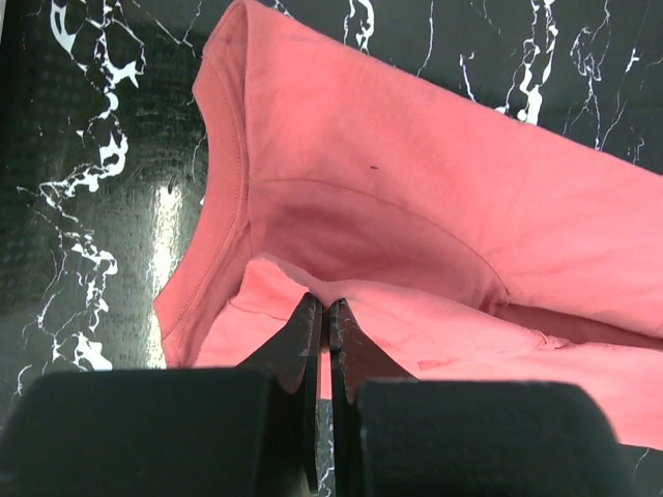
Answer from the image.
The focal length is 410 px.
<question>Say whether point column 93, row 409 sits closer to the lens than point column 135, row 203 does.</question>
<answer>yes</answer>
<question>Say whether point column 276, row 80 sits closer to the lens than point column 352, row 274 does.</question>
<answer>yes</answer>
<question>Tell me the distance from the camera to point column 10, row 128.</question>
<answer>approximately 0.24 meters</answer>
<question>What is the true 3D distance from point column 135, row 203 to point column 490, row 172?</question>
<answer>approximately 0.24 meters</answer>
<question>Quick check: how far is point column 10, row 128 from point column 276, row 80?</question>
<answer>approximately 0.16 meters</answer>
